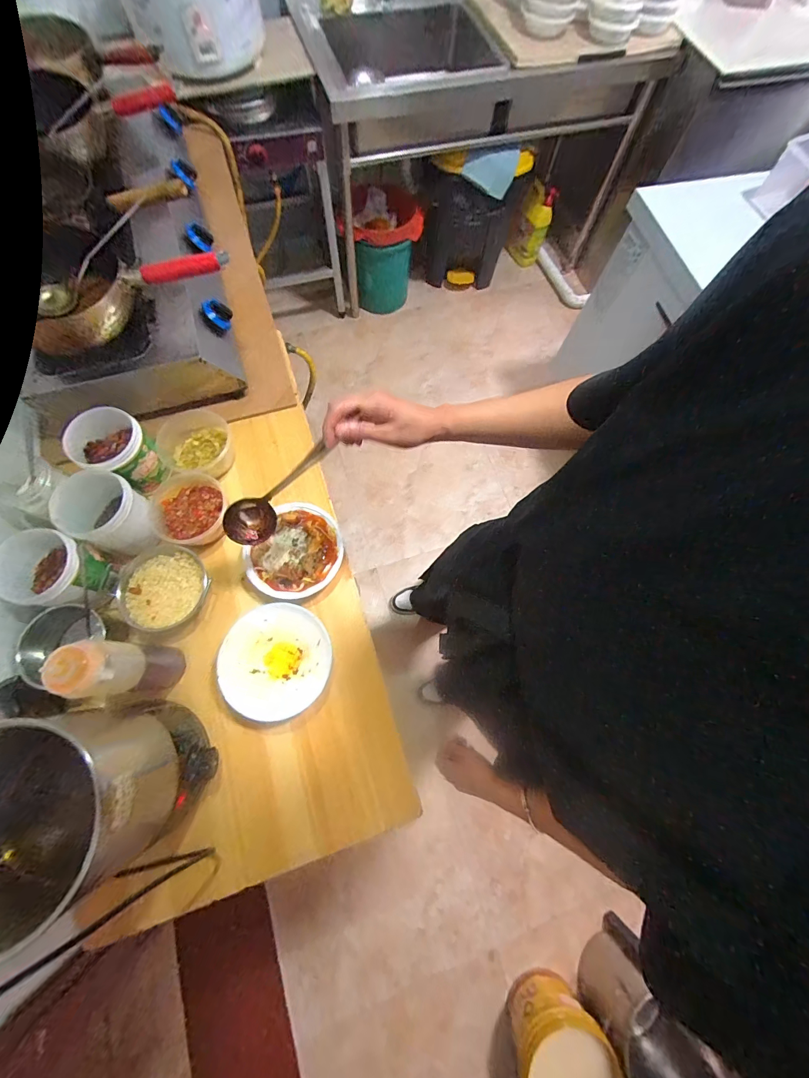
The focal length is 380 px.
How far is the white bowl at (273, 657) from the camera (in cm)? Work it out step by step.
Edge pixels: (273, 602), (273, 725)
Actual size ~ 19.9 cm
Apparent size = 725 - 602 = 123 px
Depth = focal length * actual size / apparent size = 380 * 19.9 / 123 = 61.5 cm
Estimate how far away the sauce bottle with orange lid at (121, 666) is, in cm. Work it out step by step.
Edge pixels: (40, 673), (186, 663)
Actual size ~ 20.1 cm
Apparent size = sqrt((186 - 40)**2 + (673 - 663)**2) = 146 px
Depth = focal length * actual size / apparent size = 380 * 20.1 / 146 = 52.3 cm
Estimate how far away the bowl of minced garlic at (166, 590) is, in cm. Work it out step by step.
Edge pixels: (114, 590), (208, 590)
Actual size ~ 15.7 cm
Apparent size = 208 - 114 = 94 px
Depth = focal length * actual size / apparent size = 380 * 15.7 / 94 = 63.5 cm
